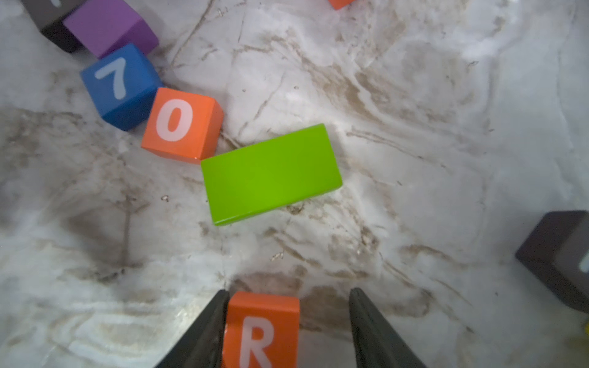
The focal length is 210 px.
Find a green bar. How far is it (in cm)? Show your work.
Position in the image: (271, 174)
Edges: (207, 194), (334, 154)
Size in the image = sqrt((334 - 207)**2 + (194 - 154)**2) = 133 px
Physical size ~ 5.9 cm
Distance from the camera = focal length * physical size / size in the image = 210 * 5.9 / 133 = 9.3 cm
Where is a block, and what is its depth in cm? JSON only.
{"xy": [121, 81], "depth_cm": 10.1}
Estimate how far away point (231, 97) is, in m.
0.115
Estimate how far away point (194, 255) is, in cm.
10.2
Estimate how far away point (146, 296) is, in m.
0.099
